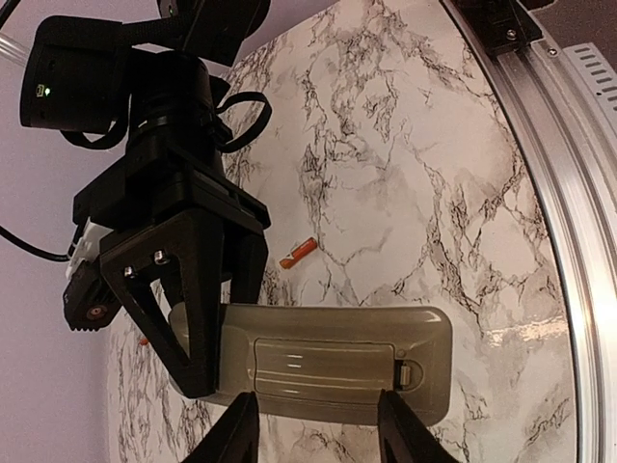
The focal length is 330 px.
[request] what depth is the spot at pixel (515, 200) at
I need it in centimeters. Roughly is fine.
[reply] 22 cm.
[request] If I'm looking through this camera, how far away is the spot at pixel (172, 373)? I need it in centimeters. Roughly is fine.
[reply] 13 cm.
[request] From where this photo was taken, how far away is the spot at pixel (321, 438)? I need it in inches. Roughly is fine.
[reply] 10 in.
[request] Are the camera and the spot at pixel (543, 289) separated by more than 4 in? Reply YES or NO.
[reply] YES.
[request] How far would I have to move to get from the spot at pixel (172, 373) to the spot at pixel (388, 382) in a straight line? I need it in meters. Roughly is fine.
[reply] 0.09 m.
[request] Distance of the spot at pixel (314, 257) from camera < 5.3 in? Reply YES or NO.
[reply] NO.
